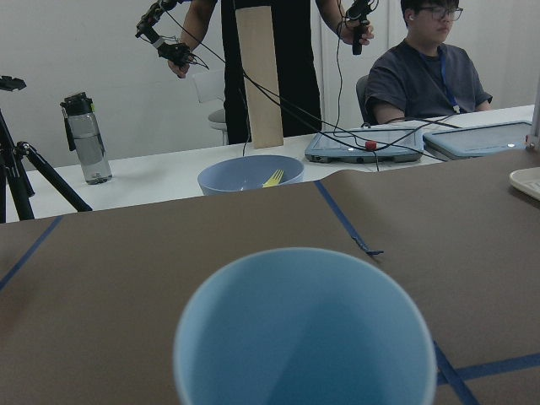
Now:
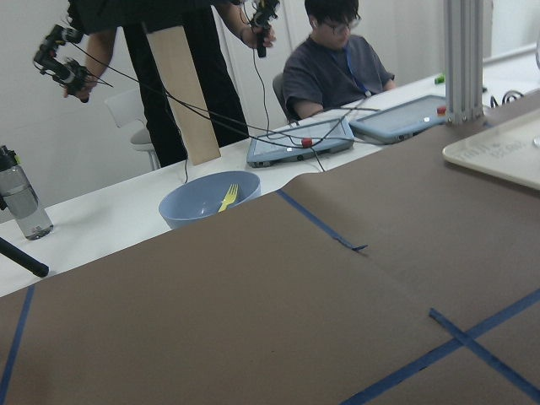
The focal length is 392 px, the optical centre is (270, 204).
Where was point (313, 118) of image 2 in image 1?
[389, 124]
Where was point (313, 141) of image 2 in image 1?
[378, 145]
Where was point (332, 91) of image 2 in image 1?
[417, 100]
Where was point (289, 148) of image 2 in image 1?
[351, 148]
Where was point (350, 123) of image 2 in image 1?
[424, 135]
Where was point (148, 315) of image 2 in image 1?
[143, 267]
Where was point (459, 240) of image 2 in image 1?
[491, 270]
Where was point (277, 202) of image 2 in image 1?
[310, 191]
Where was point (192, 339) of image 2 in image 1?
[171, 299]
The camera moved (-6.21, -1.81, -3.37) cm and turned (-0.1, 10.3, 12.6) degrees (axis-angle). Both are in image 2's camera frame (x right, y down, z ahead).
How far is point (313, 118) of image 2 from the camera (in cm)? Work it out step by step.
Match in image 1: (389, 124)
Lens distortion: small
Corrected for the turn = (389, 124) rotated by (0.1, -10.3, -12.6) degrees = (296, 110)
Disparity in x = 296 - 313 = -17 px
Pixels from centre = 296 - 270 = 26 px
Depth = (focal length * move right - pixels from centre * move ahead) / disparity = (392 * (-6.21) - 26 * (-3.37)) / (-17) = (-2434.32 - (-87.62)) / (-17) = -2346.7 / (-17) = 138.0 cm
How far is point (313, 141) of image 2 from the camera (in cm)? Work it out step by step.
Match in image 1: (378, 145)
Lens distortion: small
Corrected for the turn = (378, 145) rotated by (0.1, -10.3, -12.6) degrees = (291, 132)
Disparity in x = 291 - 313 = -22 px
Pixels from centre = 291 - 270 = 21 px
Depth = (focal length * move right - pixels from centre * move ahead) / disparity = (392 * (-6.21) - 21 * (-3.37)) / (-22) = (-2434.32 - (-70.77)) / (-22) = -2363.55 / (-22) = 107.4 cm
